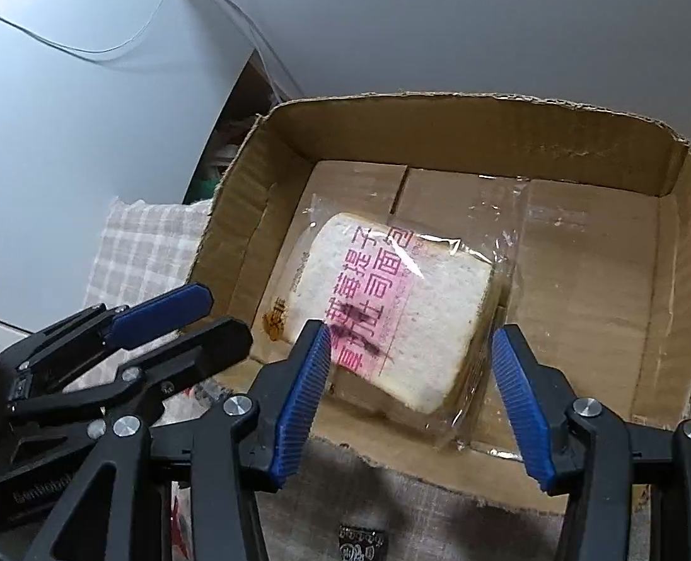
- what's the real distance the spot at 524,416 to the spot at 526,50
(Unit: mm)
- approximately 630 mm
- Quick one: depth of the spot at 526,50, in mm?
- approximately 497 mm
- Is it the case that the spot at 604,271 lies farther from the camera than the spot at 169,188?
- no
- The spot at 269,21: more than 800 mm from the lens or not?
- no
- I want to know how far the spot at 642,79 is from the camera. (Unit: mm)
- approximately 445 mm
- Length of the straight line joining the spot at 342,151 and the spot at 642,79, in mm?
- approximately 583 mm
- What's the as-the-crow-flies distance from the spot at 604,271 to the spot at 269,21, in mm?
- approximately 686 mm
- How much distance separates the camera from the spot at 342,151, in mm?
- approximately 257 mm
